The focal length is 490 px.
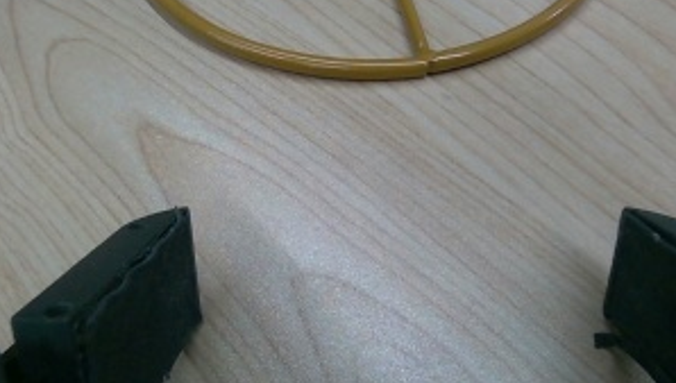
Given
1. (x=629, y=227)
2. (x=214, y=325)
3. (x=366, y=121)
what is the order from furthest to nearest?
(x=366, y=121)
(x=214, y=325)
(x=629, y=227)

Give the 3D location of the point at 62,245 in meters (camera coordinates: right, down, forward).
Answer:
(-0.059, 0.012, 0.109)

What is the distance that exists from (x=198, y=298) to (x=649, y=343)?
3.11 inches

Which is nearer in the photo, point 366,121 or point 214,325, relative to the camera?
point 214,325

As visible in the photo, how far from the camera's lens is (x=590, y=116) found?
0.396 feet

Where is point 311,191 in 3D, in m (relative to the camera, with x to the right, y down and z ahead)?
(-0.006, 0.000, 0.113)

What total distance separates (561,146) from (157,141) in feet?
0.32

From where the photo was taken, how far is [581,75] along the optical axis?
0.13 m

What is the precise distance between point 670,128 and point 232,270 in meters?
0.11

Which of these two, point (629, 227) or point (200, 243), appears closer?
point (629, 227)

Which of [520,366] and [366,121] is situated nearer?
[520,366]

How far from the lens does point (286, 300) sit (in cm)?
10.0

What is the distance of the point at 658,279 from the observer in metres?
0.07

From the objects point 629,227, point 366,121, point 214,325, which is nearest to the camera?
point 629,227

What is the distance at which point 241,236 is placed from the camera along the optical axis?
10.8 cm

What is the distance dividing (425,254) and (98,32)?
0.11 meters

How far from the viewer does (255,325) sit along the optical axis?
98 millimetres

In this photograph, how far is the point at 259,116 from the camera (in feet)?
0.41

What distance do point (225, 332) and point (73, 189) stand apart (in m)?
0.05

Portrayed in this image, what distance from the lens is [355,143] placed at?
0.392 feet

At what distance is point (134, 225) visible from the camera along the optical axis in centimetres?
7.9

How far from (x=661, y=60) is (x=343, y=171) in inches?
3.63

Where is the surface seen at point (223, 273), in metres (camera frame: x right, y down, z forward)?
(-0.024, 0.017, 0.104)
